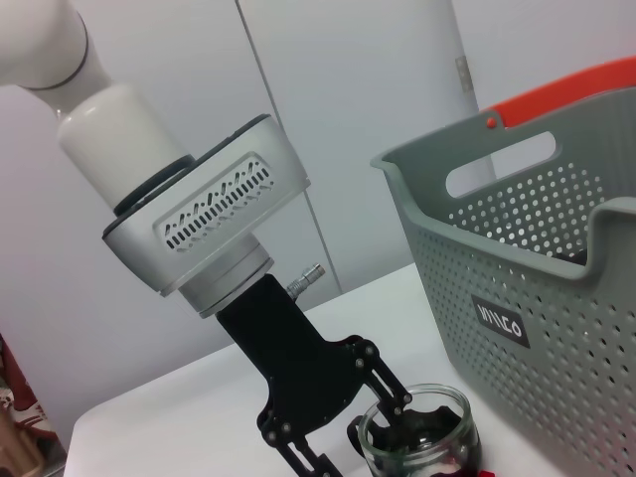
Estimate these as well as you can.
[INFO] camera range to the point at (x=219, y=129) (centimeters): 73
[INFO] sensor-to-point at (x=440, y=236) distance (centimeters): 38
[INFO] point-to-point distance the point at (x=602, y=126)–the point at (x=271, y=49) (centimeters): 38
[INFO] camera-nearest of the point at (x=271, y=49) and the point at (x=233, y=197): point at (x=233, y=197)
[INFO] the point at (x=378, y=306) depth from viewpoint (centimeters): 70
